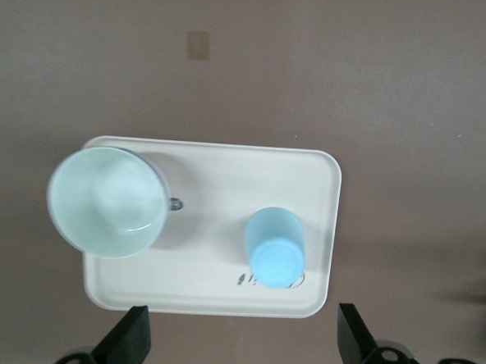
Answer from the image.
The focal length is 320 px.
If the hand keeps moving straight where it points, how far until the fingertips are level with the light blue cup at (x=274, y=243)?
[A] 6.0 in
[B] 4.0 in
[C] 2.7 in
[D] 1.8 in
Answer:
A
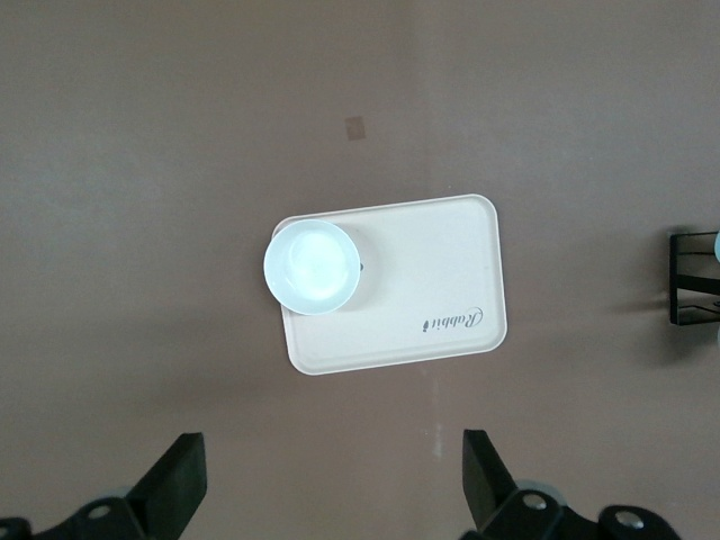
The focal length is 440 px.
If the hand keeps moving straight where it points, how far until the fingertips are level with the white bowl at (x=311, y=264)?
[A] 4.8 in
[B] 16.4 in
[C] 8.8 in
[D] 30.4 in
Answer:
B
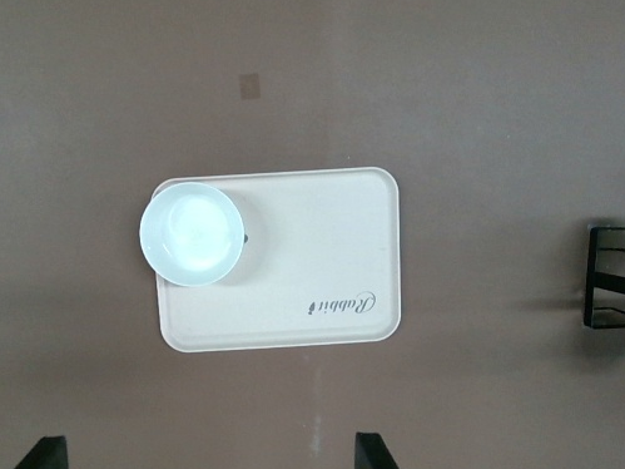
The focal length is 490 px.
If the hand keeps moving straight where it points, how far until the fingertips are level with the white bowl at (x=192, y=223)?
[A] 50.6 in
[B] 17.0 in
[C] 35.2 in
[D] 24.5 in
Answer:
B
